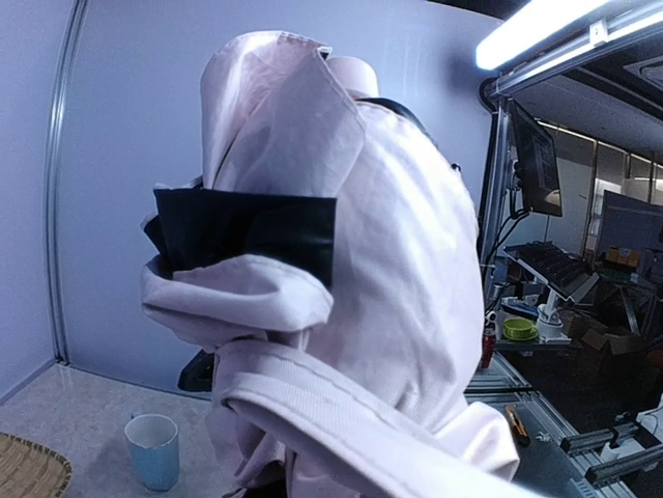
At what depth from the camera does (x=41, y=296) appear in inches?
28.06

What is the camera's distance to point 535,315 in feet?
4.071

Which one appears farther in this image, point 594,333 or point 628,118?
point 628,118

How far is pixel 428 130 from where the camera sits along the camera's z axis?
0.719m

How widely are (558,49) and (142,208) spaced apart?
0.845 m

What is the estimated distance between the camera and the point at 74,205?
726 millimetres

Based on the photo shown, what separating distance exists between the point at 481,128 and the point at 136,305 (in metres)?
0.878

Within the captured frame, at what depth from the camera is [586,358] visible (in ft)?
8.005

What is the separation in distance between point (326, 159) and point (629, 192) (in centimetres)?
548.9

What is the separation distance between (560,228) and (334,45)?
175.74 inches

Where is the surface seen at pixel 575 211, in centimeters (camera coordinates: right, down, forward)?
(314.1, -50.0, 400.3)

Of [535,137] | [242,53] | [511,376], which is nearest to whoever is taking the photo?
[242,53]

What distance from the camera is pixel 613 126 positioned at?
3409 millimetres

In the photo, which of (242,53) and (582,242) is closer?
(242,53)

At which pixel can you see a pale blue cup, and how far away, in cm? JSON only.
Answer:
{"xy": [153, 452], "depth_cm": 42.1}

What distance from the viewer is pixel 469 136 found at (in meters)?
0.722

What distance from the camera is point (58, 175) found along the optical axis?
0.711 m

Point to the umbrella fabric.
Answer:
(404, 260)

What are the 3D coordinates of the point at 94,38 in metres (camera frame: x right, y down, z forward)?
(-0.577, -0.511, 0.653)
